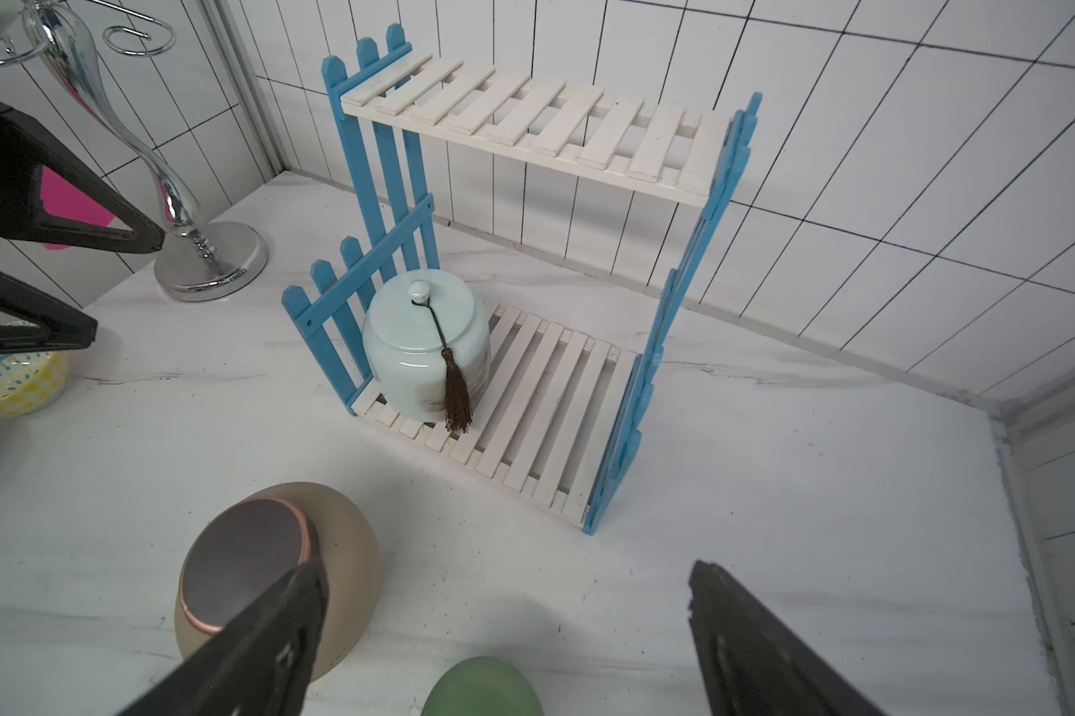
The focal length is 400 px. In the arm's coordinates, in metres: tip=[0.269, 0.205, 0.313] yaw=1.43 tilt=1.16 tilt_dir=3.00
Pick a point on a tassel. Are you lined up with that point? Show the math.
Tassel: at (457, 398)
Where the gripper would land, going straight down: (500, 671)
Error right in the picture ≈ -0.045 m
Error up in the picture ≈ 0.192 m
Picture right, in the arm's axes = (cos(yaw), sin(yaw)) = (cos(1.43), sin(1.43)) = (0.140, 0.990)
Picture up, in the arm's axes = (-sin(yaw), cos(yaw)) = (-0.990, 0.140)
Move = error right · picture right + error up · picture up = -0.045 · (0.140, 0.990) + 0.192 · (-0.990, 0.140) = (-0.196, -0.018) m
Target = tip + move = (0.269, 0.205) + (-0.196, -0.018) = (0.073, 0.187) m
Distance to move = √((-0.196)² + (-0.018)²) = 0.197 m
Lined up (within 0.02 m)? 0.197 ≥ 0.02, so no
